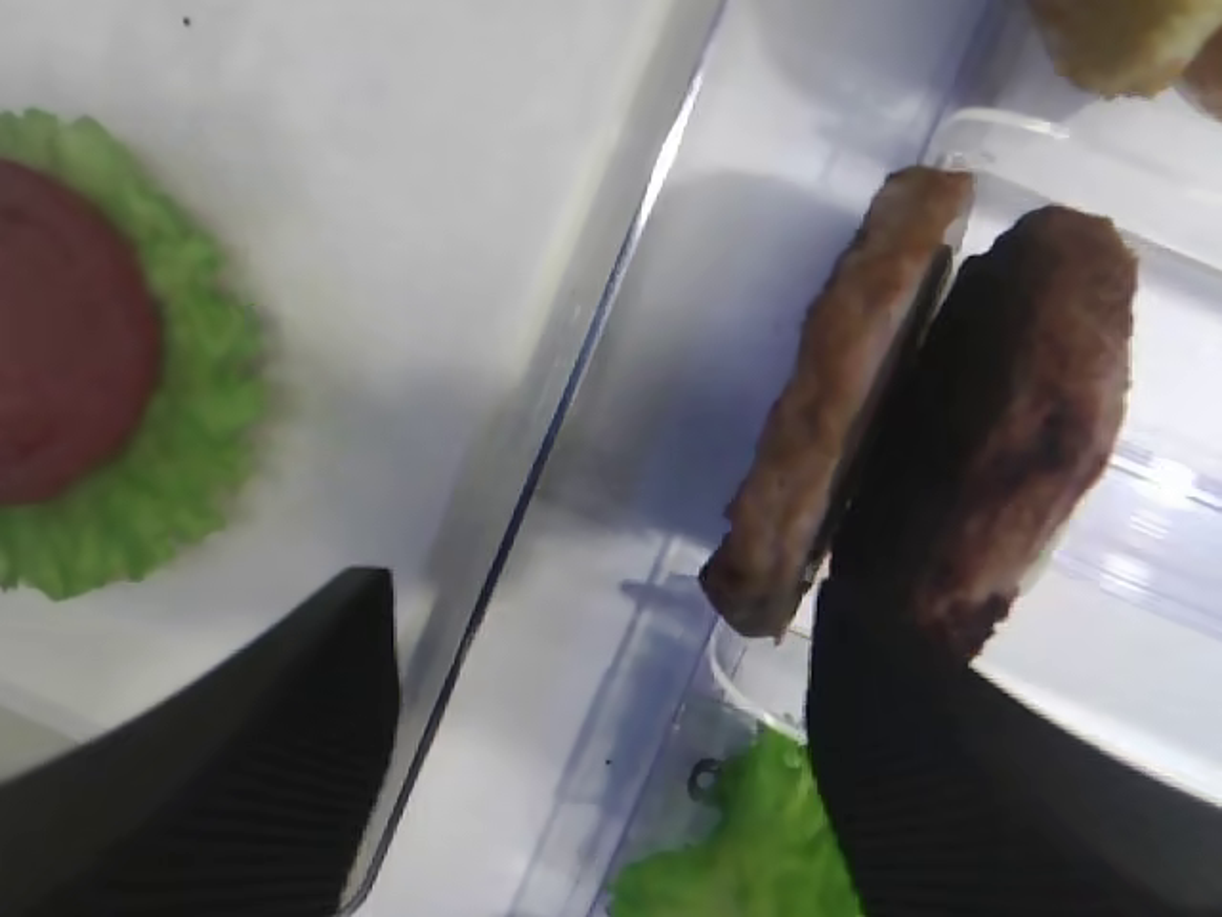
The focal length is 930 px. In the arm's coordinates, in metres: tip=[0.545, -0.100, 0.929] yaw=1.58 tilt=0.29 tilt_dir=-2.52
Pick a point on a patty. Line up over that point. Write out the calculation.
Patty: at (79, 310)
Where the gripper would land: (687, 466)
Error right in the picture ≈ -0.137 m
Error up in the picture ≈ 0.037 m
Picture right, in the arm's axes = (cos(yaw), sin(yaw)) = (cos(1.58), sin(1.58)) = (-0.009, 1.000)
Picture up, in the arm's axes = (-sin(yaw), cos(yaw)) = (-1.000, -0.009)
Move = error right × picture right + error up × picture up = -0.137 × (-0.009, 1.000) + 0.037 × (-1.000, -0.009) = (-0.036, -0.137) m
Target = tip + move = (0.545, -0.100) + (-0.036, -0.137) = (0.509, -0.237) m
Length of the move = √((-0.036)² + (-0.137)²) = 0.142 m
Lined up before the move (within 0.02 m)? 0.142 ≥ 0.02, so no
